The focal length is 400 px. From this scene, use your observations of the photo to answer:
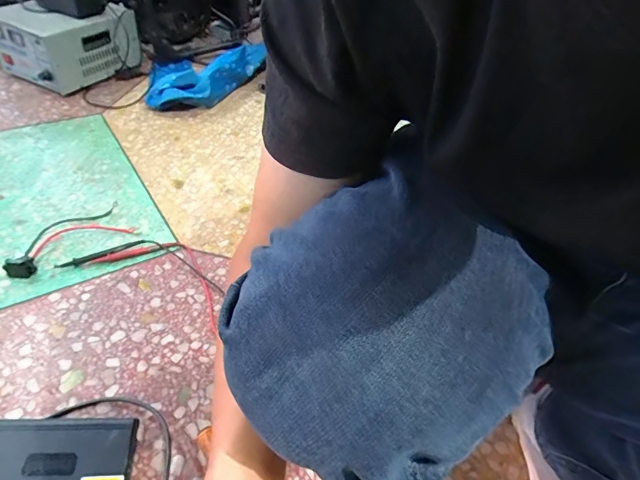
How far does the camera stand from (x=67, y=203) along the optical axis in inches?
27.82

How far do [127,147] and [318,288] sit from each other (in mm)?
846

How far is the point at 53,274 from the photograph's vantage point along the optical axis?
0.59m

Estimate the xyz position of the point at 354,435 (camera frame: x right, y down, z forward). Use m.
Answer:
(0.013, 0.073, 0.152)

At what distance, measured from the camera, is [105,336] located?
52.8cm

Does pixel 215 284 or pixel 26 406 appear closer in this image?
pixel 26 406

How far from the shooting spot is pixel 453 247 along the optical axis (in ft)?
0.63

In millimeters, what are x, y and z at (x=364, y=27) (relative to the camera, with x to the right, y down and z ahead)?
(22, -106, 203)

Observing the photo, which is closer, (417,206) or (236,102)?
(417,206)

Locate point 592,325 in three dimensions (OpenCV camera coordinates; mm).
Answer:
(216, 68, 338)

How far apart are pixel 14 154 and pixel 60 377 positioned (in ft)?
1.87

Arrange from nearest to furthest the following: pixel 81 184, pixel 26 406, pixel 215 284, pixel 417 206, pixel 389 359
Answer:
pixel 389 359, pixel 417 206, pixel 26 406, pixel 215 284, pixel 81 184

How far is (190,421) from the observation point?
0.47m

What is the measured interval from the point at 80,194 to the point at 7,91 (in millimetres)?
568

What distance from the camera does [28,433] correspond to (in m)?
0.39

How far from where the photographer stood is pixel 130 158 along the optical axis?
832 millimetres

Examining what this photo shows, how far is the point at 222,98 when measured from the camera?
103.5 centimetres

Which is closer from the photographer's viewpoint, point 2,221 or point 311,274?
point 311,274

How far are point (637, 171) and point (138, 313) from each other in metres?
0.56

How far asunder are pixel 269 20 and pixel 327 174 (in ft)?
0.34

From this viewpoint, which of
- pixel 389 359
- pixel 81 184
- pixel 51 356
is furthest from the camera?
pixel 81 184

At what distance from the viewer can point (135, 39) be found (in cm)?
111.7

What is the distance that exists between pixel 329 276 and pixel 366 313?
0.02 metres
